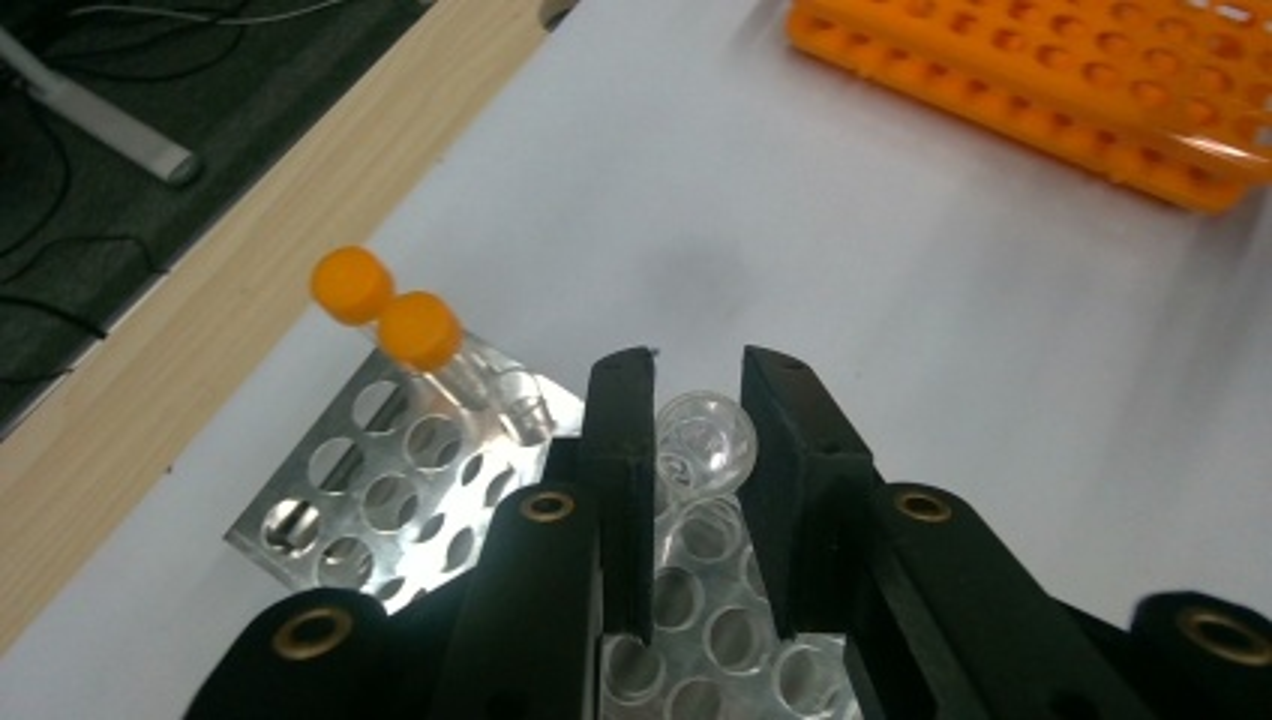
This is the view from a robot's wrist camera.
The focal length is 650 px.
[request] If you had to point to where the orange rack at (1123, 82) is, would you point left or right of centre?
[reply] Right
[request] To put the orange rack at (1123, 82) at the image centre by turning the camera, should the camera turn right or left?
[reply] Right
